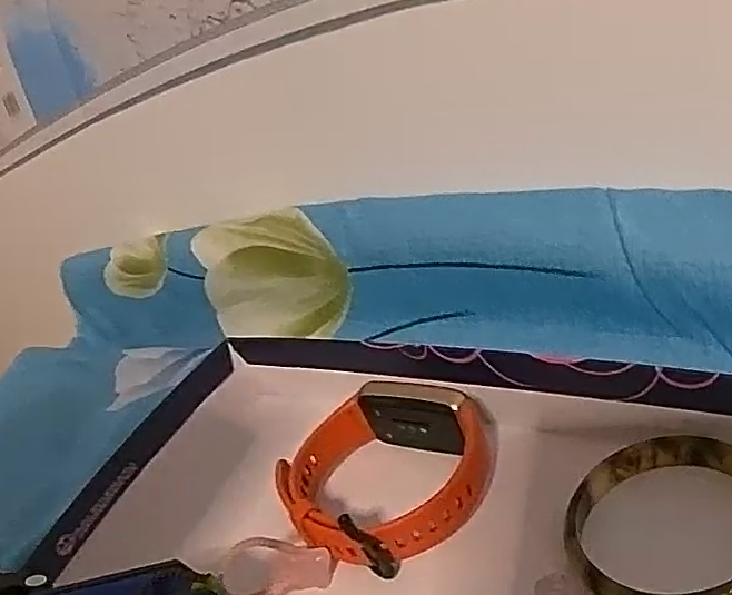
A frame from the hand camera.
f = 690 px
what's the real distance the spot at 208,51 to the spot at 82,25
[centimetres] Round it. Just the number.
12
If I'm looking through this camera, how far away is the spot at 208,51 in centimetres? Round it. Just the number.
36
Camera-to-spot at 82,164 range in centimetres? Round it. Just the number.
49
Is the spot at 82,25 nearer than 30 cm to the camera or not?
no
